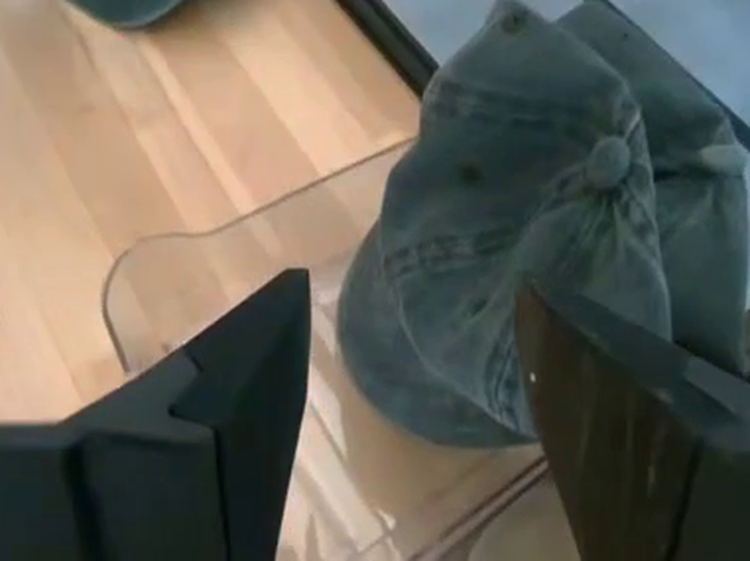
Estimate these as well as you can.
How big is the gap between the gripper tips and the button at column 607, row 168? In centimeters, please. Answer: 11.5 centimeters from the fingertips.
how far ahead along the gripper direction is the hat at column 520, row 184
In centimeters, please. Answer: Roughly 12.7 centimeters.
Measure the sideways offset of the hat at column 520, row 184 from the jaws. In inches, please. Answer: About 1.9 inches right, I think.
